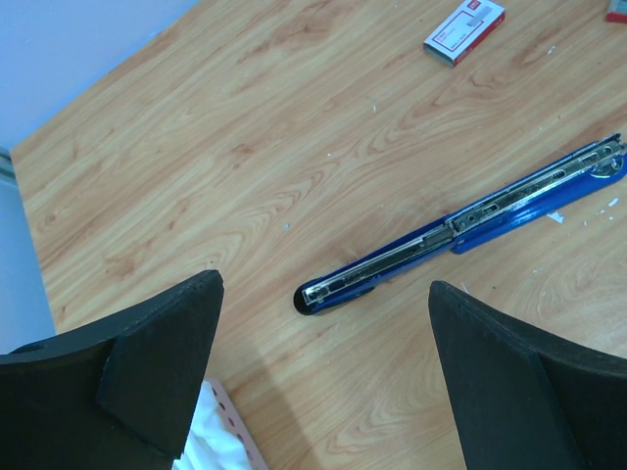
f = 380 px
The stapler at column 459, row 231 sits 30.0 centimeters from the camera.
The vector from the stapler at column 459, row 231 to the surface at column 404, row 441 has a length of 16.9 centimeters.
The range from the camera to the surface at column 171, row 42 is 49.5 centimeters.
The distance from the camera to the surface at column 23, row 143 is 52.9 centimeters.
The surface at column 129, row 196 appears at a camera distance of 44.5 centimeters.
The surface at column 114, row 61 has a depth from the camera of 51.1 centimeters.
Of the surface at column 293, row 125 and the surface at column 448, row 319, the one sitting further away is the surface at column 293, row 125.
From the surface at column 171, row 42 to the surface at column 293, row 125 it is 23.2 centimeters.
